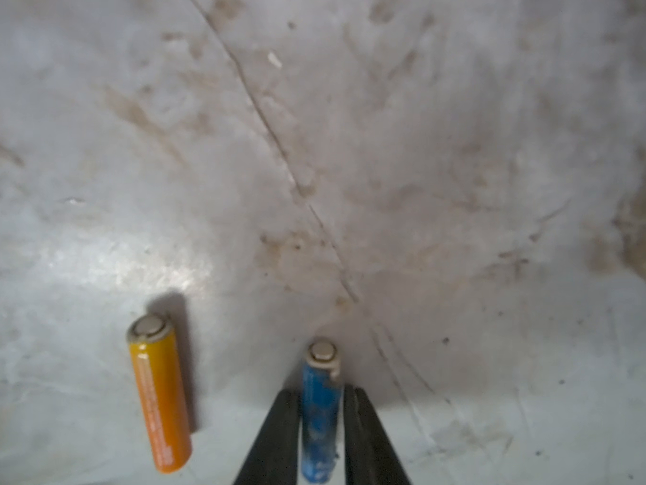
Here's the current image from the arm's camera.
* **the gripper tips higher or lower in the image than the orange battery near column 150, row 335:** lower
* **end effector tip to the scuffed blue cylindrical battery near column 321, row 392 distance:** 15 mm
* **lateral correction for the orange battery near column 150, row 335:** left
